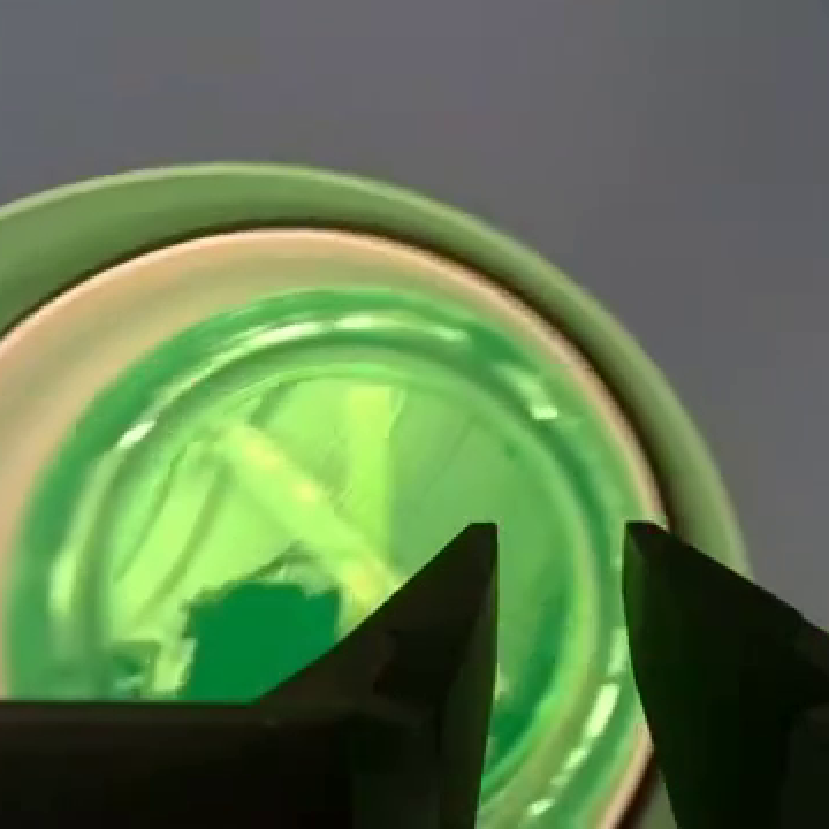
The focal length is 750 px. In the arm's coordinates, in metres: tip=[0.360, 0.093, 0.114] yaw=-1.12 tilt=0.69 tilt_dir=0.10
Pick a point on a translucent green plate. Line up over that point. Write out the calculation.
Translucent green plate: pixel (321, 498)
Going straight down, the gripper lands at: (409, 599)
Offset right in the picture ≈ -0.029 m
Offset up in the picture ≈ 0.025 m
Picture right, in the arm's axes = (cos(yaw), sin(yaw)) = (cos(-1.12), sin(-1.12)) = (0.436, -0.900)
Picture up, in the arm's axes = (-sin(yaw), cos(yaw)) = (0.900, 0.436)
Move = offset right × picture right + offset up × picture up = -0.029 × (0.436, -0.900) + 0.025 × (0.900, 0.436) = (0.010, 0.037) m
Target = tip + move = (0.360, 0.093) + (0.010, 0.037) = (0.370, 0.130) m
Distance to move = √(0.010² + 0.037²) = 0.038 m
Lined up before moving (within 0.02 m)? 0.038 ≥ 0.02, so no
